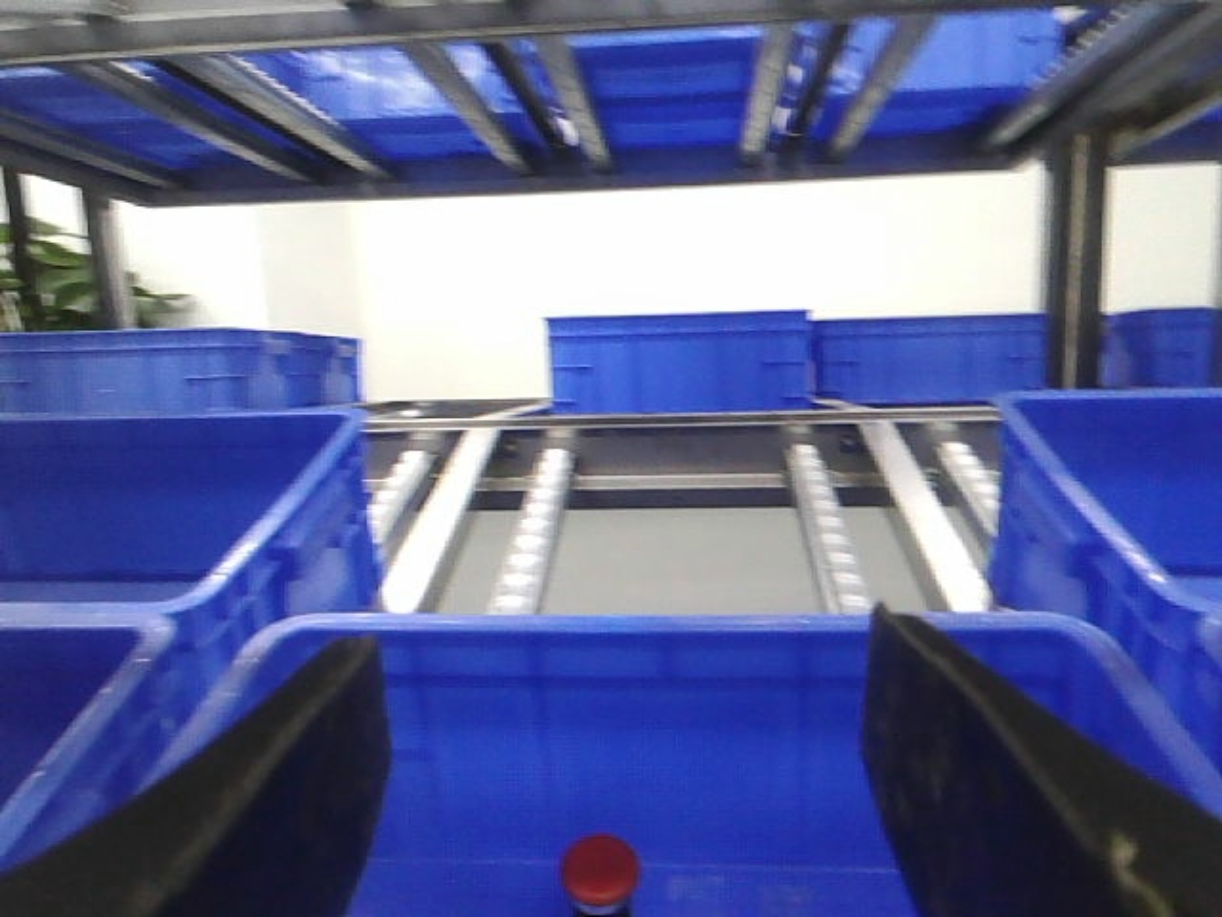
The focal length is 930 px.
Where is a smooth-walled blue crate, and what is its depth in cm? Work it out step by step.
Pixel: (718, 362)
Edges: (551, 367), (807, 359)
Apparent span = √((807 - 551)² + (367 - 359)²) = 256 px
Physical span ≈ 38.8 cm
Depth = focal length × physical span / apparent span = 930 × 38.8 / 256 = 141.0 cm
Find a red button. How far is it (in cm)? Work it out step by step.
Pixel: (600, 870)
Edges: (562, 871), (638, 871)
Apparent span = 638 - 562 = 76 px
Physical span ≈ 3.6 cm
Depth = focal length × physical span / apparent span = 930 × 3.6 / 76 = 44.1 cm
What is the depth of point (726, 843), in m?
0.516
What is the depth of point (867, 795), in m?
0.498
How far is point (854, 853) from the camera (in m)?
0.511
